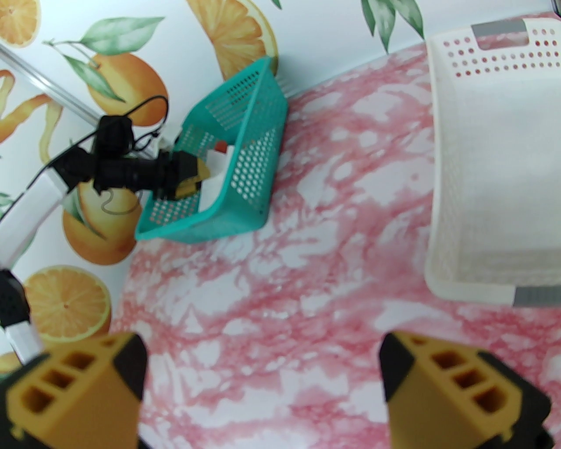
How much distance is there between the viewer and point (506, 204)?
0.194 m

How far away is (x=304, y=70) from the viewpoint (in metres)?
0.534

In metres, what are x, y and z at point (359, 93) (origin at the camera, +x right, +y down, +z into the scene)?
(0.154, -0.188, 0.422)

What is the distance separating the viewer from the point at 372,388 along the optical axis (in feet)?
0.692

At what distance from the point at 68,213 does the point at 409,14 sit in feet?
3.074

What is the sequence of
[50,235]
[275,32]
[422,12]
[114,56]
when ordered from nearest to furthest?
[422,12], [275,32], [114,56], [50,235]

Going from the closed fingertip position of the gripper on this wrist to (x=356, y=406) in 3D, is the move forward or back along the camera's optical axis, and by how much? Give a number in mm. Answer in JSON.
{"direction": "forward", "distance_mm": 120}

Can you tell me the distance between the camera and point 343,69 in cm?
50.3

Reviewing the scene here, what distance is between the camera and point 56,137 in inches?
26.76

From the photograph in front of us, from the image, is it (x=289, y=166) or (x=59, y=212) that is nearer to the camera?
(x=289, y=166)

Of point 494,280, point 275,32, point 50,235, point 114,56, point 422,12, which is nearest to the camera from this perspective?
point 494,280

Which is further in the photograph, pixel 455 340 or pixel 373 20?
pixel 373 20

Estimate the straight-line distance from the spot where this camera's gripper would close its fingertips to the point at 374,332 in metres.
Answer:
0.193

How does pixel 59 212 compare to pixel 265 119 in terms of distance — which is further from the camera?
pixel 59 212

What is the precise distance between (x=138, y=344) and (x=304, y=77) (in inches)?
22.72

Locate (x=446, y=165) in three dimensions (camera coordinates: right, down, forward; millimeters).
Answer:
(144, -36, 194)

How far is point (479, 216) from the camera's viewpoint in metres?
0.212

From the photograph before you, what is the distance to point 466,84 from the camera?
10.47 inches

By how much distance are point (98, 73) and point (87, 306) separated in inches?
25.38

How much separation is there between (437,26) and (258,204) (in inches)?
17.53

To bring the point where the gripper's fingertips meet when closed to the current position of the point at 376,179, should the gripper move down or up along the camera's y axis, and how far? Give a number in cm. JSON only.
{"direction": "up", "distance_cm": 8.7}

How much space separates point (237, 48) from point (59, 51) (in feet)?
1.708

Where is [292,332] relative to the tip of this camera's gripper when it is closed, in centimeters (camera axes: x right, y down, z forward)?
(3.0, 8.5, 21.4)

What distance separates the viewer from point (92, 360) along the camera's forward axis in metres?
0.066

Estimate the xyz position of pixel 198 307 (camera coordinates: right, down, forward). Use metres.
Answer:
(-0.104, 0.152, 0.441)

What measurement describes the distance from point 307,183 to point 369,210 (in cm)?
11.6

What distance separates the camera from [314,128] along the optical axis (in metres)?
0.458
